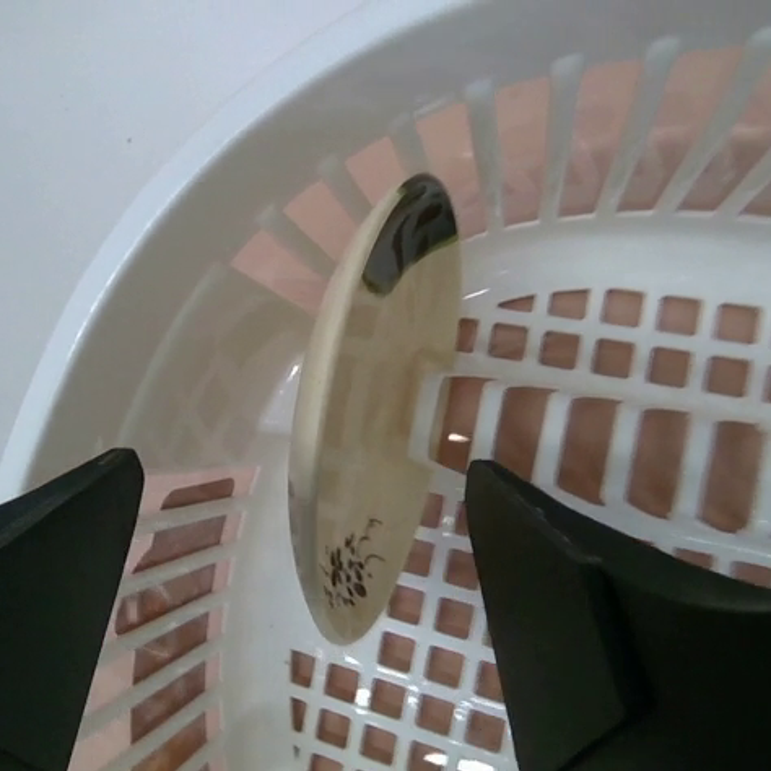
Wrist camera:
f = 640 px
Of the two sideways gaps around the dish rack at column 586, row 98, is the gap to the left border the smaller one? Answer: no
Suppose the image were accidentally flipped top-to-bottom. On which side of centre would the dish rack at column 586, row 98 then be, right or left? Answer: right
